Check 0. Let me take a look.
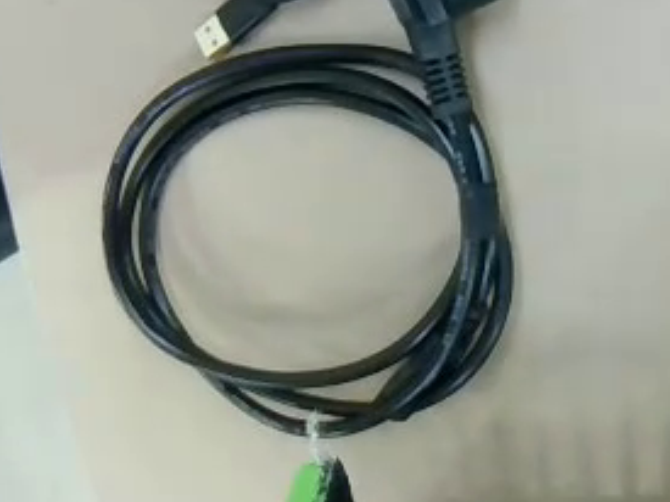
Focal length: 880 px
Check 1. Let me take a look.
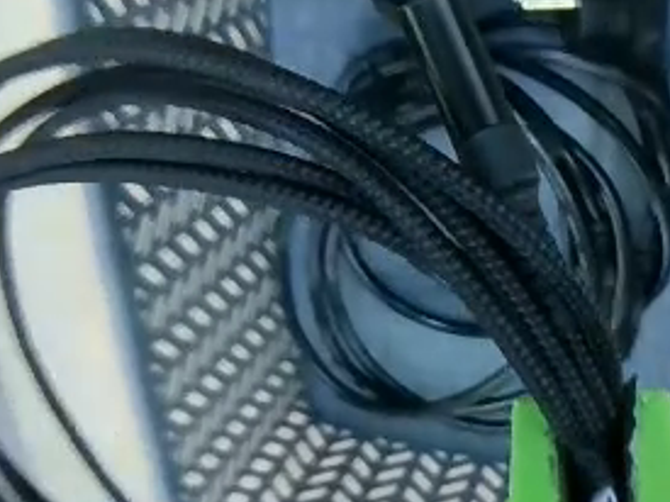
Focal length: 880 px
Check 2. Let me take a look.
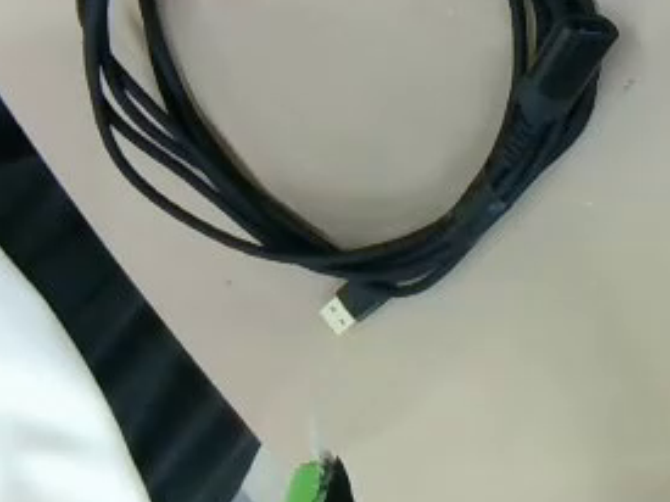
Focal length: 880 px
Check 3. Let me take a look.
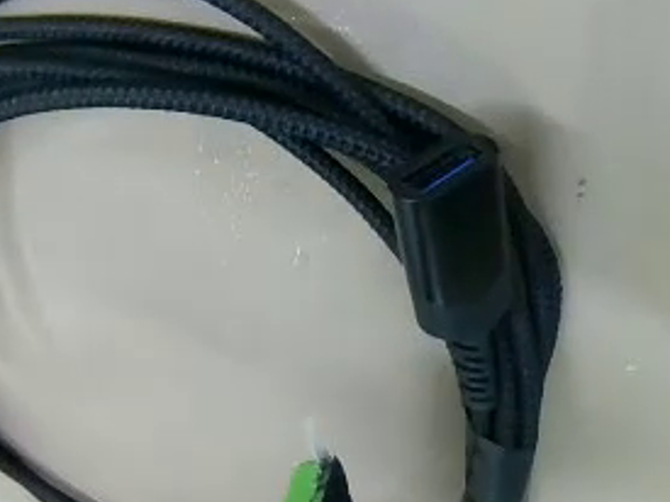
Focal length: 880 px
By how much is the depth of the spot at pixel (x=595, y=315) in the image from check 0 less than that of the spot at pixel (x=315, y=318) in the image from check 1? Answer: 12.0 centimetres
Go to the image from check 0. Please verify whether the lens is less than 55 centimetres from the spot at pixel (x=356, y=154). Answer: yes
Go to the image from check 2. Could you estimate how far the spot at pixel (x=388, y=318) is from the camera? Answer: roughly 33.4 centimetres
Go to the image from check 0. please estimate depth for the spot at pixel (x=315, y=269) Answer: roughly 34.5 centimetres
